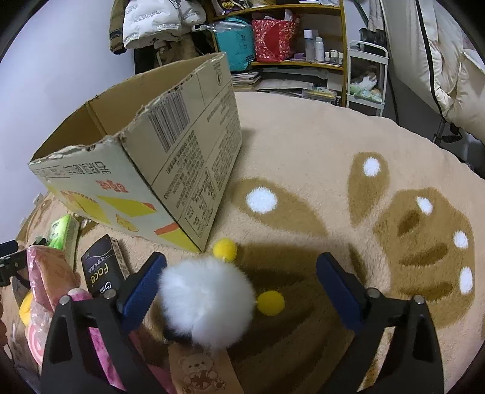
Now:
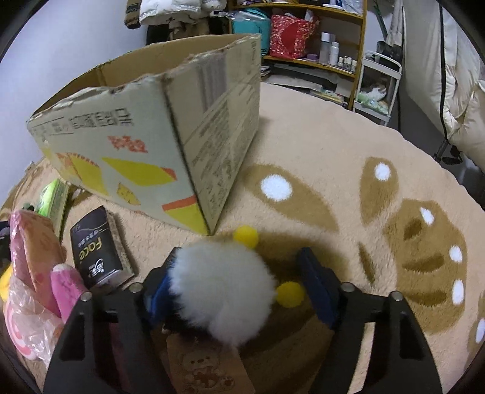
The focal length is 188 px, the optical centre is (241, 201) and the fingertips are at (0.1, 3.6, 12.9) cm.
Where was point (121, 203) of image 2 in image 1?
[123, 230]
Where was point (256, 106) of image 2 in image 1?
[235, 122]
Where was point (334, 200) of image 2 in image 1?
[321, 204]
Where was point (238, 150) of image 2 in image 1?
[220, 170]
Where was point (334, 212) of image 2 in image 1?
[321, 216]
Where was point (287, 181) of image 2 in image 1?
[272, 192]
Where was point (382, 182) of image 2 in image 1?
[371, 179]
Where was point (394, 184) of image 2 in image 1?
[384, 178]
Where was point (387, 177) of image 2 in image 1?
[376, 172]
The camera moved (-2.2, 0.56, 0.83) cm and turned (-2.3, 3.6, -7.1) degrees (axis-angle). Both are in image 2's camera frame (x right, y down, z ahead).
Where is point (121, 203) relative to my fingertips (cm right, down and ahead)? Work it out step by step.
Match in image 1: (123, 230)
Lens distortion: too large to triangulate
Depth by eye: about 13.9 cm
Right of the camera: about -10.5 cm
Down from the camera: about 0.2 cm
Offset = (right, down, depth) - fingertips = (-10.5, 0.2, 13.9) - (0.1, 3.6, 12.9) = (-10.6, -3.4, 1.0) cm
Between the fingers? no
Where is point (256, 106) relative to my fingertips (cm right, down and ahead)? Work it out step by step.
Match in image 1: (235, 122)
Lens distortion: small
Without the rotation = (235, 122) rotated by (2.3, -3.6, 7.1) degrees = (233, 112)
Parallax in x = 233 - 256 = -23 px
Pixels from centre = 233 - 241 = -8 px
Depth = (focal length * move right - pixels from centre * move ahead) / parallax = (188 * (-2.2) - (-8) * 0.83) / (-23) = (-413.6 - (-6.64)) / (-23) = -406.96 / (-23) = 17.7 cm
Right of the camera: about 1.5 cm
Down from the camera: about -9.8 cm
Offset = (right, down, depth) - fingertips = (1.5, -9.8, 17.7) - (0.1, 3.6, 12.9) = (1.4, -13.4, 4.8) cm
Between the fingers? no
